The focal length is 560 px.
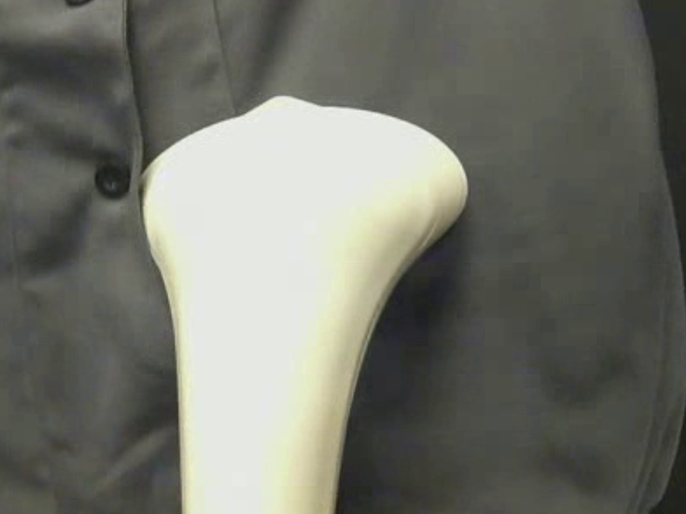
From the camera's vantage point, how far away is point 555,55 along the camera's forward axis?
7.67 inches

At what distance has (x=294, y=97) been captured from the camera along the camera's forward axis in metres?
0.220

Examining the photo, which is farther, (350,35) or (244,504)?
(350,35)

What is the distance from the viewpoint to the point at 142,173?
20.7 centimetres

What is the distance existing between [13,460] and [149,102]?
0.195 metres

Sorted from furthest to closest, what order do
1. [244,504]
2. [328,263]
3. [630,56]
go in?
[630,56] > [328,263] > [244,504]

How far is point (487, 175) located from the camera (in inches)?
8.13

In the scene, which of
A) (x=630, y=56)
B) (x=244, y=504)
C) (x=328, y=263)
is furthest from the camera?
(x=630, y=56)

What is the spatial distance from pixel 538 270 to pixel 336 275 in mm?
111

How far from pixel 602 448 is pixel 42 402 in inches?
9.77

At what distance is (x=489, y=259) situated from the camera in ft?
0.687

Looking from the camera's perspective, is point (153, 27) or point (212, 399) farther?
point (153, 27)

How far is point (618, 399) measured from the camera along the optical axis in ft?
0.706

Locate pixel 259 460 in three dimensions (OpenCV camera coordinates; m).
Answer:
(-0.016, 0.047, 0.106)

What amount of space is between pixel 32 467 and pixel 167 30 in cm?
23.3

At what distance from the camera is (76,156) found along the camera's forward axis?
211 mm

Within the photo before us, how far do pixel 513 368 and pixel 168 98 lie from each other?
18.5 cm

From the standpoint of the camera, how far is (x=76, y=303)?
8.42 inches

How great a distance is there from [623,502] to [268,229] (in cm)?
21.7

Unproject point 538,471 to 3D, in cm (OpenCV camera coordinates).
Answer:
(8.7, 9.9, 21.3)

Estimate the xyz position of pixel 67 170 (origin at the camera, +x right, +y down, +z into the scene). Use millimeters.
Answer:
(-111, -45, 211)

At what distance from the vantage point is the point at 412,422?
212 mm

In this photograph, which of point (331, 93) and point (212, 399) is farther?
point (331, 93)
